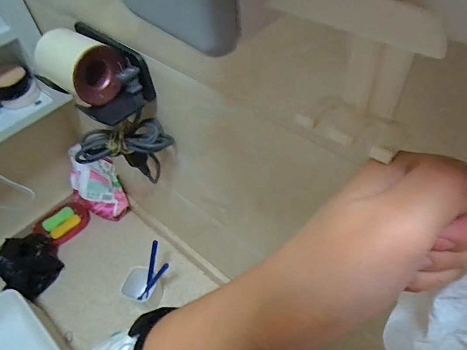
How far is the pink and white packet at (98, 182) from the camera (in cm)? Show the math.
Edges: (79, 143), (111, 220)
Actual size ≈ 22.8 cm
Apparent size = √((111 - 79)² + (220 - 143)²) = 83 px
Focal length ≈ 340 px
Distance = focal length × actual size / apparent size = 340 × 22.8 / 83 = 93.4 cm
